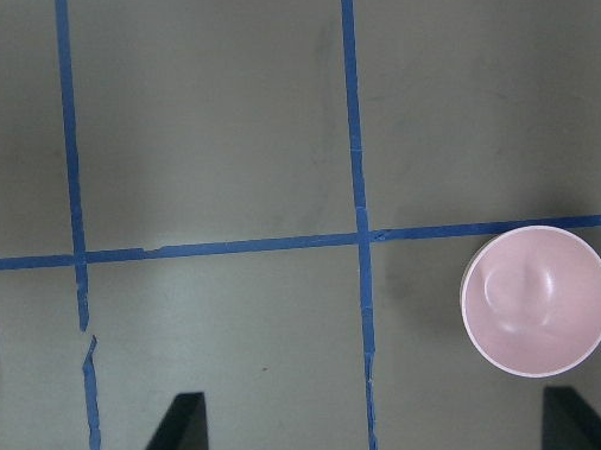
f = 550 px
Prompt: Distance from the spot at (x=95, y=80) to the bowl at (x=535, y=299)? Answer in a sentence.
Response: As the crow flies, the bowl at (x=535, y=299) to the spot at (x=95, y=80) is 16.4 inches.

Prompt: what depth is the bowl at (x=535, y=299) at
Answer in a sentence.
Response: The distance from the camera to the bowl at (x=535, y=299) is 18.5 inches.

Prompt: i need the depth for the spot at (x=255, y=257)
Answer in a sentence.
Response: Looking through the camera, the spot at (x=255, y=257) is about 18.8 inches away.

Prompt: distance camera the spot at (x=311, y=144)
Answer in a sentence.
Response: The picture puts the spot at (x=311, y=144) at a depth of 18.4 inches.

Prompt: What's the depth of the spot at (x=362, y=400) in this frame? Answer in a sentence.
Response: Measured from the camera, the spot at (x=362, y=400) is 19.1 inches away.

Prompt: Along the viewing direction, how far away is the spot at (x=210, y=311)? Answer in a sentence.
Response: Along the camera's viewing axis, the spot at (x=210, y=311) is 18.9 inches out.

